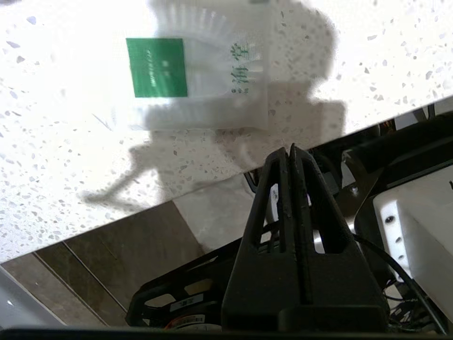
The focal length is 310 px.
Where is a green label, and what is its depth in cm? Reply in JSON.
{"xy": [157, 65], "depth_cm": 15.8}
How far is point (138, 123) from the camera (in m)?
0.172
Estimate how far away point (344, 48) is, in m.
0.172
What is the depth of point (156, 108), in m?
0.167
